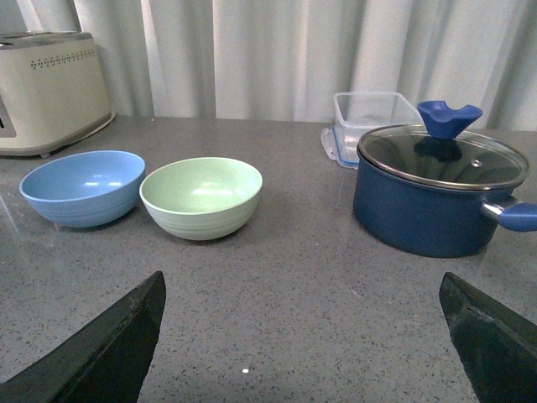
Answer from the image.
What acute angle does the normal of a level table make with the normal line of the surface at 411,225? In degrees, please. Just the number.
87
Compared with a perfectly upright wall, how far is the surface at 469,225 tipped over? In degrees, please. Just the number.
5
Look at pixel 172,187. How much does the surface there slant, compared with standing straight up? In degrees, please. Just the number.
22
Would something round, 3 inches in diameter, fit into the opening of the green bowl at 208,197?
yes
